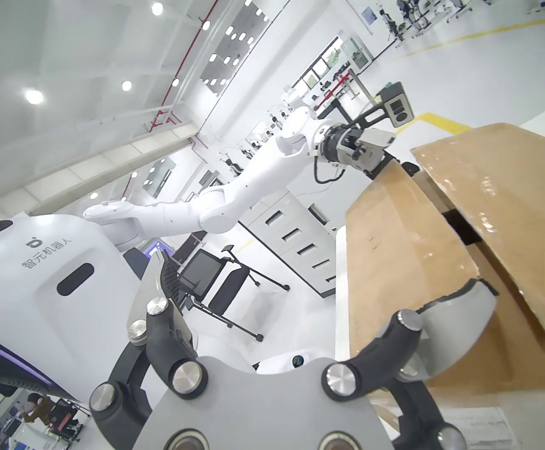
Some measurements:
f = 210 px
1. Estimate depth: the point at x=483, y=180. Report lengths in mm.
200
2. Depth-wise, which is further back, the point at x=128, y=214 or the point at x=265, y=218?
point at x=265, y=218
3. The point at x=314, y=318 — depth (mm)?
1291
4. Could you work out the distance between the point at x=162, y=347 and the point at x=128, y=214 (mm)?
534
